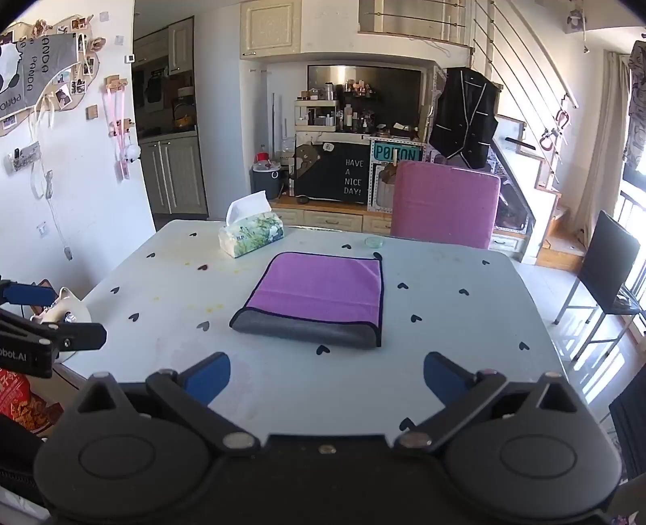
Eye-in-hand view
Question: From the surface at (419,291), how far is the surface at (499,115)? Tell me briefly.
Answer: 1.85 m

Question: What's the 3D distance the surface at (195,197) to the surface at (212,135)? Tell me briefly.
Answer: Best guess: 0.67 m.

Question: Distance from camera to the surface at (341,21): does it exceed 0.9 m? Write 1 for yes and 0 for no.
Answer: 1

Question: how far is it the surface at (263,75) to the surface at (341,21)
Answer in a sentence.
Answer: It comes to 0.95 m.

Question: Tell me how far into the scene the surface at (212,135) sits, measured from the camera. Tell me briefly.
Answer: Roughly 2.18 m.

